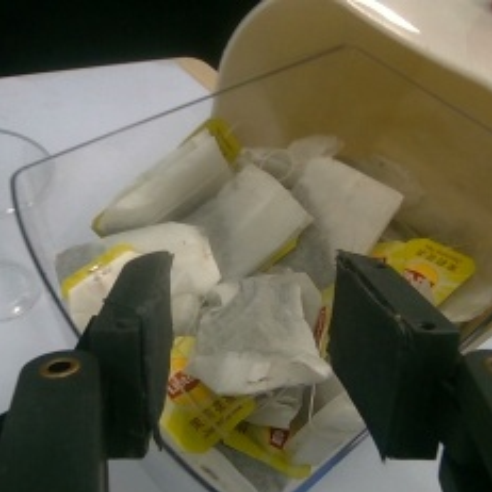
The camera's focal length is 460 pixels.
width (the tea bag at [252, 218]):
3.7 centimetres
